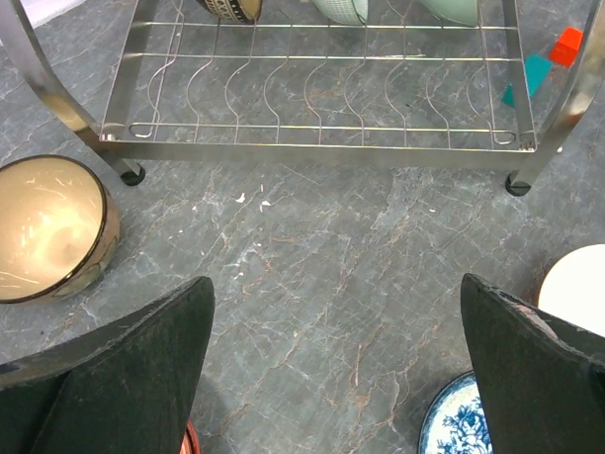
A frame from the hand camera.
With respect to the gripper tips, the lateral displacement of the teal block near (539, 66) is 20.4 cm right.
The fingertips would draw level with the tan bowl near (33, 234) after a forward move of 16.6 cm.
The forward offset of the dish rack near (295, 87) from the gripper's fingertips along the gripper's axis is 33.3 cm.
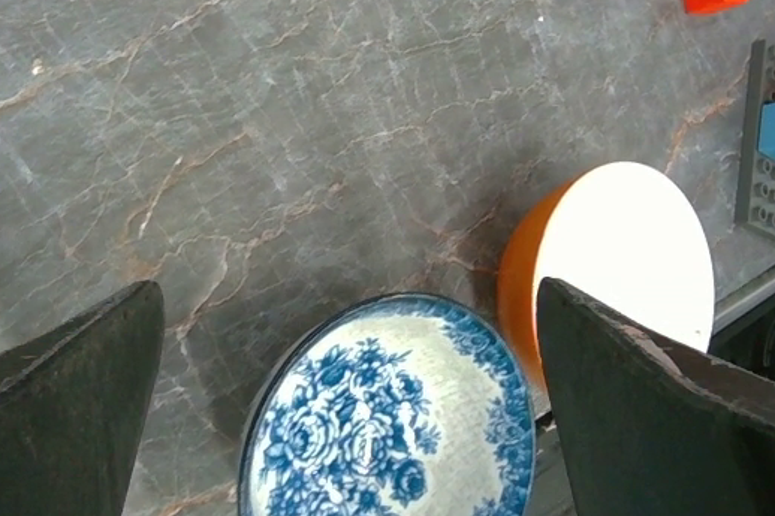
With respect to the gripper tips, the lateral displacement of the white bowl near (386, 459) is 1.5 cm right.
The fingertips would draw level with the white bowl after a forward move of 1.1 cm.
